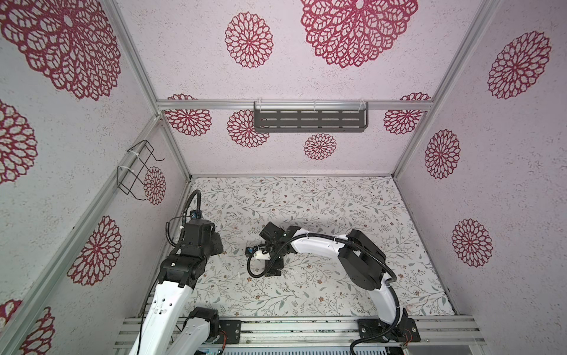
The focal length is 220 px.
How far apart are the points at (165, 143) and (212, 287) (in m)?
0.706
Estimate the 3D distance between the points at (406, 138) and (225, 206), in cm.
96.9
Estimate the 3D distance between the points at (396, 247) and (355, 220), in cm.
20.4
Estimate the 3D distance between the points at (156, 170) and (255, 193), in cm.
46.7
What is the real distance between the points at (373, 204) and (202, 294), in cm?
87.7
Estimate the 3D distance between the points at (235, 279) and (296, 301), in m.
0.250
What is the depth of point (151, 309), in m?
0.441
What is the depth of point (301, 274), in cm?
88.7
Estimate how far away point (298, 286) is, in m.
0.852
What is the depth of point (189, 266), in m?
0.488
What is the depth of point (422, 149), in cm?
106.2
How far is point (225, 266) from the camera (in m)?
0.906
